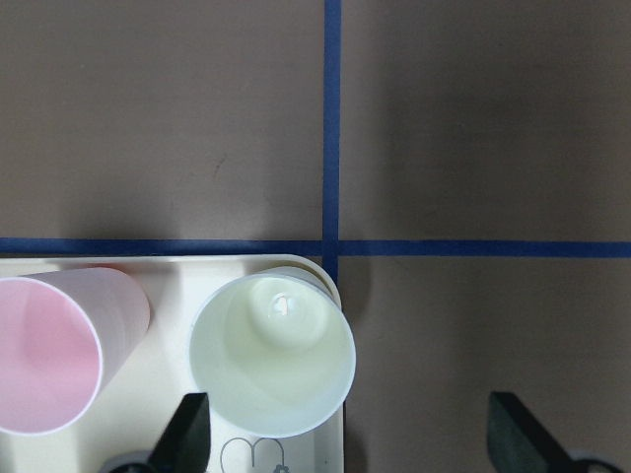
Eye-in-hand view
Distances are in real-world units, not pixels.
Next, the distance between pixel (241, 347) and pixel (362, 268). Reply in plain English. It's about 8.8 centimetres.
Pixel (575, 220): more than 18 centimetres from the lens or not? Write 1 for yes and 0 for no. 1
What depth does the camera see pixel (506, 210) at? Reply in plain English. I'd estimate 28.0 centimetres.
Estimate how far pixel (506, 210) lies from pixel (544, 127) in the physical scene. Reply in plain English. approx 5.4 centimetres
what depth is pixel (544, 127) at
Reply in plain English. About 27.5 centimetres from the camera.
